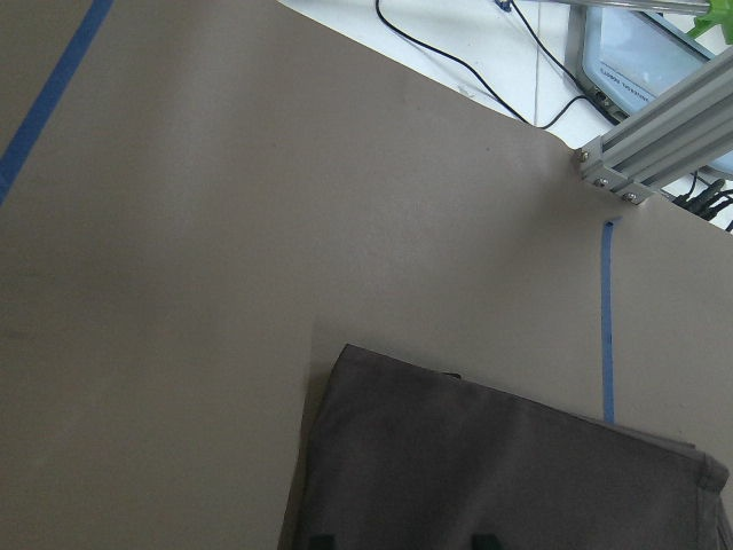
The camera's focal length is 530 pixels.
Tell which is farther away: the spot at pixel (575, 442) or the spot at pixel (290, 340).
spot at pixel (575, 442)
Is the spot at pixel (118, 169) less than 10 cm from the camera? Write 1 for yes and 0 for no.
0
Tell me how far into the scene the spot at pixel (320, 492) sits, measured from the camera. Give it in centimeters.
27.9
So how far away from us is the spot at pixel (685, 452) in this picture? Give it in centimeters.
39.9
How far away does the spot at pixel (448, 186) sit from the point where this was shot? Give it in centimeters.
38.9
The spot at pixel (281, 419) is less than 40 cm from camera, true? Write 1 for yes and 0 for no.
1
